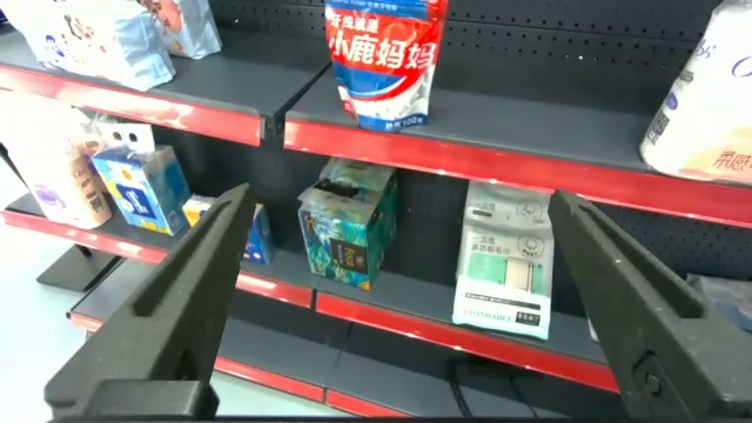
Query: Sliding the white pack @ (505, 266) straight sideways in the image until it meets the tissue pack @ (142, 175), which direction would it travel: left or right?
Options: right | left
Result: left
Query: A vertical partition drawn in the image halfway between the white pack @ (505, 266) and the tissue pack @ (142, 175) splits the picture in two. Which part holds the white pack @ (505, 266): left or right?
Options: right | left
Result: right
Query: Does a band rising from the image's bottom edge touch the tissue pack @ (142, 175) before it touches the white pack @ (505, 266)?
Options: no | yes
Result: no
